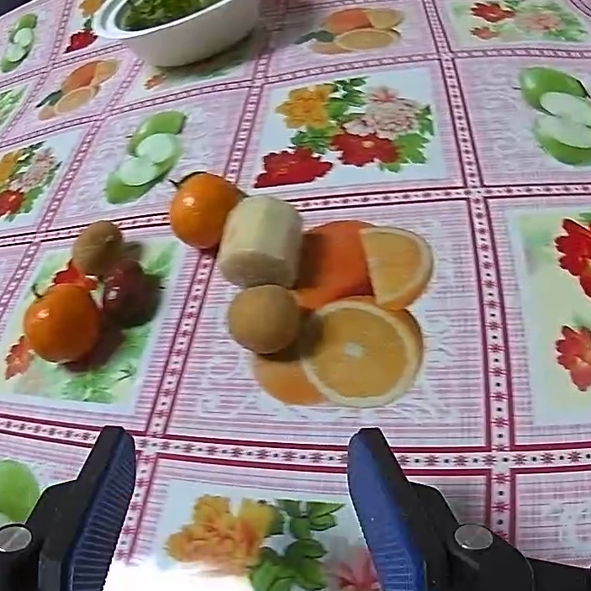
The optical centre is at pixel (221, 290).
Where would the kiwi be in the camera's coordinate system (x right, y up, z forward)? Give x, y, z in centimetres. [0.9, -0.4, 18.1]
